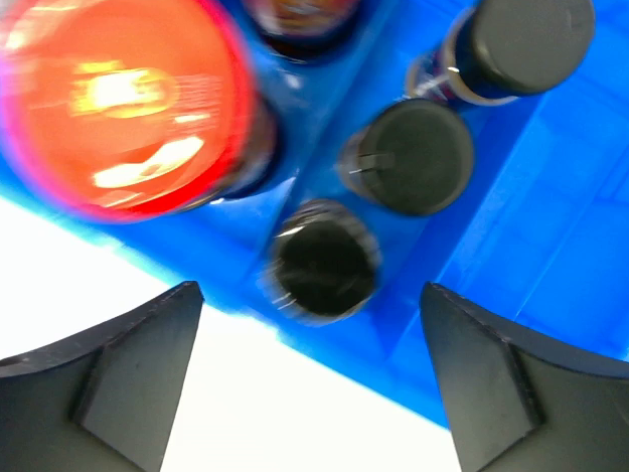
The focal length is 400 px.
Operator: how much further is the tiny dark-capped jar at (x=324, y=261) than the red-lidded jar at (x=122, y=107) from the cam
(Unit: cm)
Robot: 3.7
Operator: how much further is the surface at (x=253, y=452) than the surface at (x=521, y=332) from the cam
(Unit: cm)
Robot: 18.1
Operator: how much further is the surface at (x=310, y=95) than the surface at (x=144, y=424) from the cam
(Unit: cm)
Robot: 12.6
